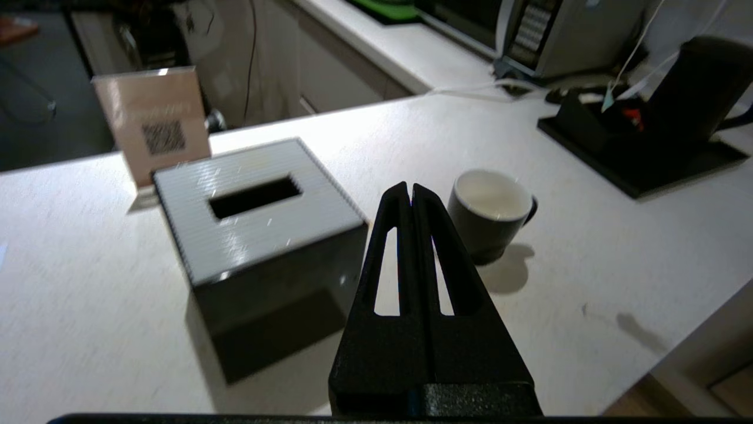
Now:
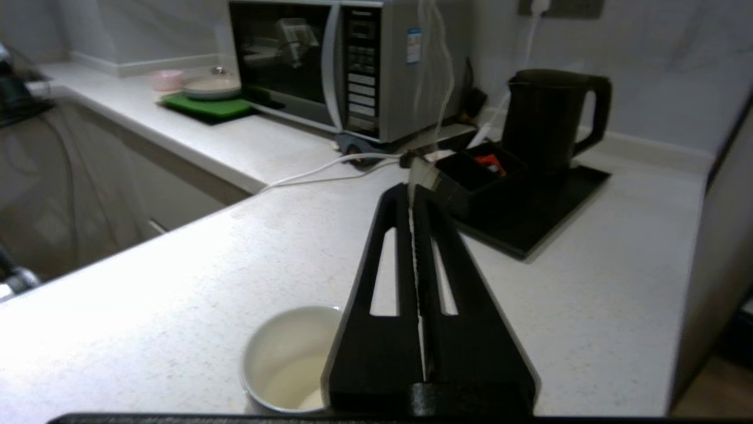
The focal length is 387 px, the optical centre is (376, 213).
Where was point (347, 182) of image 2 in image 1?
[498, 103]
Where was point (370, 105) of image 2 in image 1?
[537, 40]
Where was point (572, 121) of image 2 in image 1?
[731, 97]
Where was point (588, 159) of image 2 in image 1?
[730, 137]
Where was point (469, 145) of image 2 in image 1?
[619, 96]
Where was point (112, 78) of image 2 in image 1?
out of view
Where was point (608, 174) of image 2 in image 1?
[745, 156]
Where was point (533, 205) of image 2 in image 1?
[658, 162]
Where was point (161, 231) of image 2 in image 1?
[307, 107]
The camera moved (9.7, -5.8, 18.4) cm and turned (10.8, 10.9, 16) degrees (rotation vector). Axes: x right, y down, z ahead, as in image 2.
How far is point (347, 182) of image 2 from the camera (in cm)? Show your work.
Same point in image 1: (498, 103)
Lens distortion: small
Corrected for the turn = (498, 103) rotated by (-10.8, -10.9, -16) degrees = (396, 163)
Shift in x = 396 - 347 = 49 px
Pixels from centre = 396 - 376 = 20 px
Depth = (focal length * move right - pixels from centre * move ahead) / shift = (387 * 9.7 - 20 * 18.4) / 49 = (3753.9 - 368) / 49 = 3385.9 / 49 = 69.1 cm
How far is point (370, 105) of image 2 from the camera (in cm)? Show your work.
Same point in image 1: (537, 40)
Lens distortion: small
Corrected for the turn = (537, 40) rotated by (-10.8, -10.9, -16) degrees = (412, 103)
Shift in x = 412 - 370 = 42 px
Pixels from centre = 412 - 376 = 36 px
Depth = (focal length * move right - pixels from centre * move ahead) / shift = (387 * 9.7 - 36 * 18.4) / 42 = (3753.9 - 662.4) / 42 = 3091.5 / 42 = 73.6 cm
